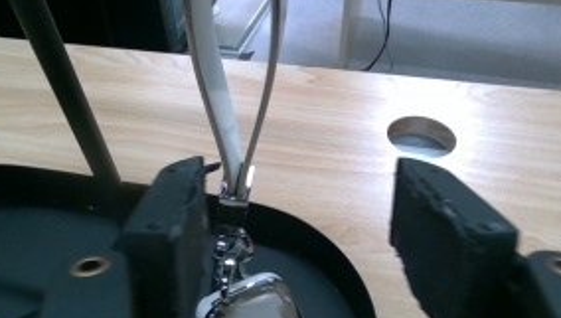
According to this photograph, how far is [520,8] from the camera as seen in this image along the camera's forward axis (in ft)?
6.802

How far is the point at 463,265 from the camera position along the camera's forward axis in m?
0.073

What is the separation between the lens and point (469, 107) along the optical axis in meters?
0.351

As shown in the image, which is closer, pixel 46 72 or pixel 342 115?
pixel 46 72

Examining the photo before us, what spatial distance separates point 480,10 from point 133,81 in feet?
6.816

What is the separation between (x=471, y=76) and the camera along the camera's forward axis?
5.394 feet

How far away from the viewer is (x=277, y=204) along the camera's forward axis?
27.6 cm

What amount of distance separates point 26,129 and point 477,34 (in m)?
1.933

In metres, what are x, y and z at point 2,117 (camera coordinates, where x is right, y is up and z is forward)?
(-0.235, 0.035, 0.354)

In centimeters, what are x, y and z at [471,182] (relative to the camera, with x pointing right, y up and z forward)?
(12.6, -1.6, 28.8)

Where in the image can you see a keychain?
[240,232]

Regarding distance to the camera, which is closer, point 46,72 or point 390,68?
point 46,72

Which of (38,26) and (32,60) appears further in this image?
(32,60)

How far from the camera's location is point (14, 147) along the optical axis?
32.6cm

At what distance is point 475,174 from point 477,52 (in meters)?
1.675

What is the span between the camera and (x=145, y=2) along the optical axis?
136.6cm

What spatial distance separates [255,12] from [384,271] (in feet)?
6.530

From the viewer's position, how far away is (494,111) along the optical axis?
348 mm
